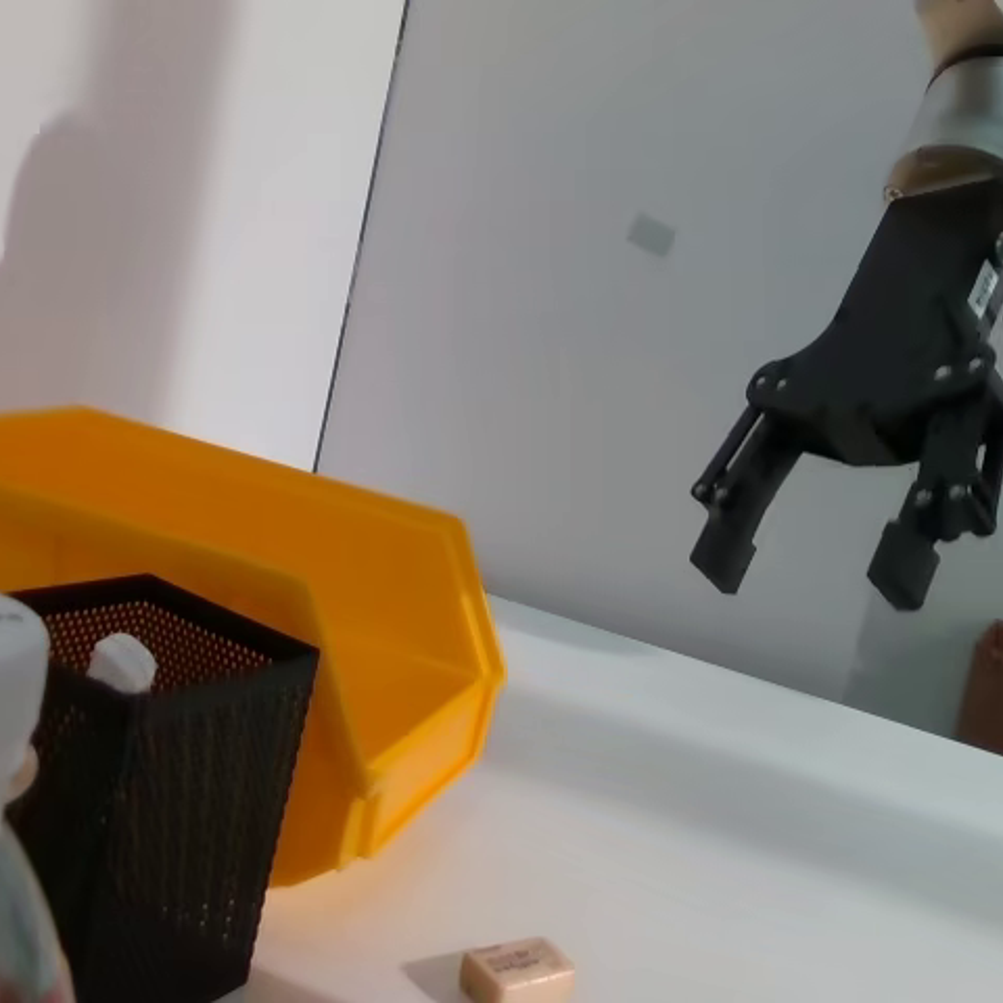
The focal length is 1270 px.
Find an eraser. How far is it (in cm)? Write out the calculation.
Location: (527, 970)
Endpoints: (460, 970), (573, 970)
Span in the image = 573 - 460 = 113 px
Actual span ≈ 3.7 cm
Distance = focal length · actual span / span in the image = 1270 · 3.7 / 113 = 41.6 cm
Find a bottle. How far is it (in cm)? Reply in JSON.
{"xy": [17, 949], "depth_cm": 16.0}
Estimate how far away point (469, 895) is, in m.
0.48
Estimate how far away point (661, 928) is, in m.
0.49
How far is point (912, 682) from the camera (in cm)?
285.8
